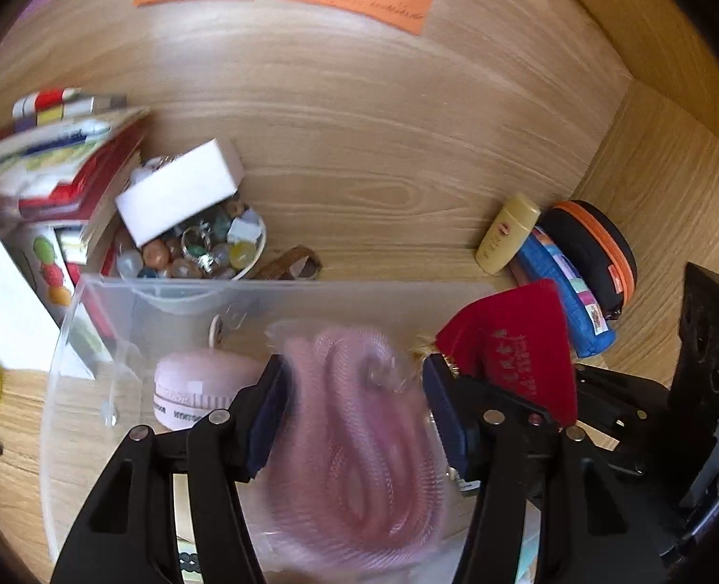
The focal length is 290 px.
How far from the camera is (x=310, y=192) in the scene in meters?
0.237

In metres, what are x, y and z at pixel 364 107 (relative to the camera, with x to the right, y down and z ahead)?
(0.004, -0.142, 0.192)

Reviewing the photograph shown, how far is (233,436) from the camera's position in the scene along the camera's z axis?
70 mm

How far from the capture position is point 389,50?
6.25 inches

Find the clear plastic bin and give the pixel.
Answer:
[312,294]

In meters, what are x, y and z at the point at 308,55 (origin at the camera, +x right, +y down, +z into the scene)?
(-0.035, -0.162, 0.149)

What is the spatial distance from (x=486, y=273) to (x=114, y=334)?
36.7cm

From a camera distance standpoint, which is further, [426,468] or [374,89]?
[374,89]

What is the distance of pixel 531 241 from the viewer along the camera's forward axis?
0.974ft

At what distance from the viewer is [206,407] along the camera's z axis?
0.324 feet

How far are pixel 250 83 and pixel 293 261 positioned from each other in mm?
140

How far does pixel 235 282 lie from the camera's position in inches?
5.17

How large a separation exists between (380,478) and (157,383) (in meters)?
0.106

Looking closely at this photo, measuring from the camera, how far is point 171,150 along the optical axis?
165 millimetres

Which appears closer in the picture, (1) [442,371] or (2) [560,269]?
(1) [442,371]

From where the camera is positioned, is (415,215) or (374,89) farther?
(415,215)

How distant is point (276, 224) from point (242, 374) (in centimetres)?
16.7

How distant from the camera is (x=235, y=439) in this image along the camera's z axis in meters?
0.070
